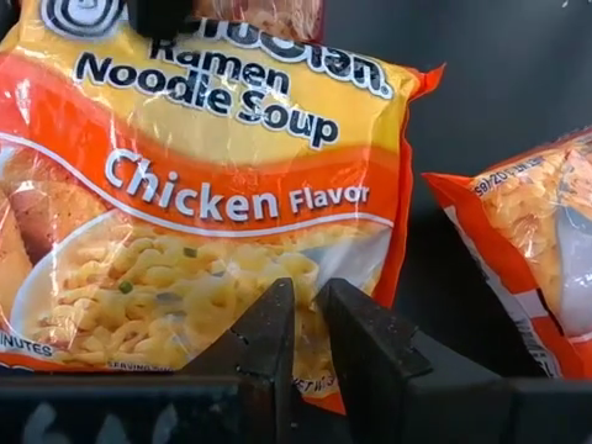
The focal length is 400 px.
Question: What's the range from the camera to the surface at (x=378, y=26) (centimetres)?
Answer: 18.1 centimetres

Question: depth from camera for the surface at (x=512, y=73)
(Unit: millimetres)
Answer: 189 millimetres

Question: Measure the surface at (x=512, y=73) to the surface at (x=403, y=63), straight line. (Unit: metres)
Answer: 0.054 metres

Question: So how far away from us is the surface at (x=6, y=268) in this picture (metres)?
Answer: 0.093 metres

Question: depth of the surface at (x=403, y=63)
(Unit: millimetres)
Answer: 177 millimetres

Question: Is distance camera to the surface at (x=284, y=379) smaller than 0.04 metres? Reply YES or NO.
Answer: NO

